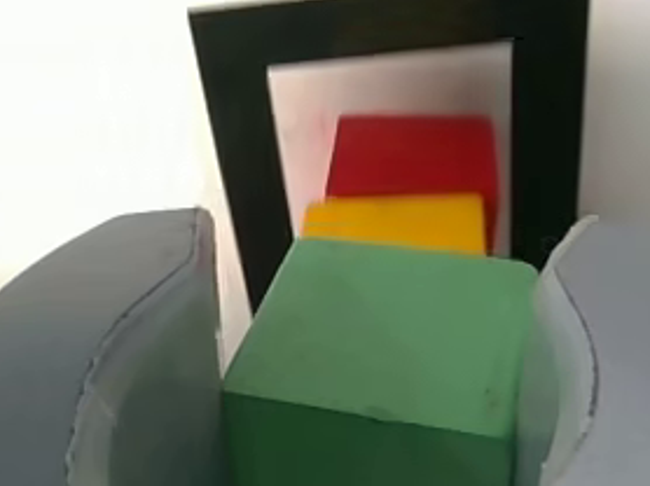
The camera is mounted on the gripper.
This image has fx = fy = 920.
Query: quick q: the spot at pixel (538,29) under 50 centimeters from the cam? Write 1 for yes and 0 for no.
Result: 1
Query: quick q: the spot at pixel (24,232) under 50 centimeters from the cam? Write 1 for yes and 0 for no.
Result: 1
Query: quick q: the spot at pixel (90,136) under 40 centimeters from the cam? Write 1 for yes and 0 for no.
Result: 1
